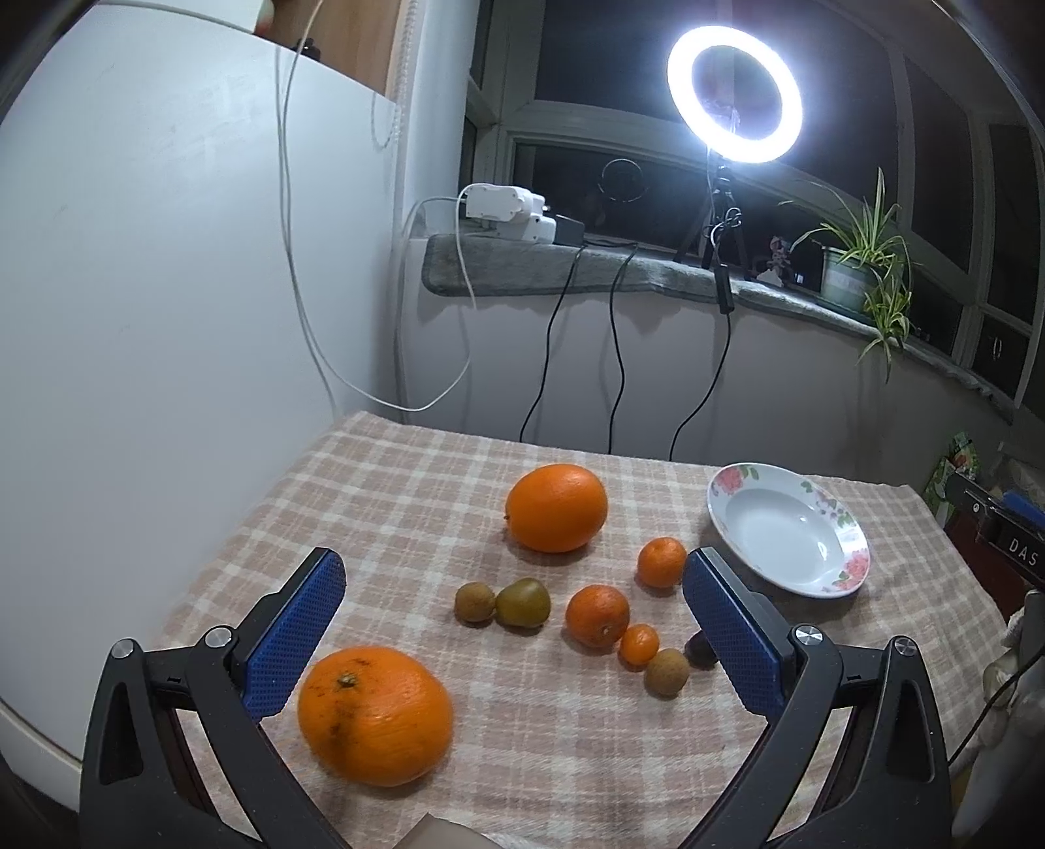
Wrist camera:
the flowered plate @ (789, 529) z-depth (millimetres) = 314
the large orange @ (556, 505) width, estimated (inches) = 2.9
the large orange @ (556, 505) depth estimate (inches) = 10.6
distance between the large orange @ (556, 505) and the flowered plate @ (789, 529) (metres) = 0.244
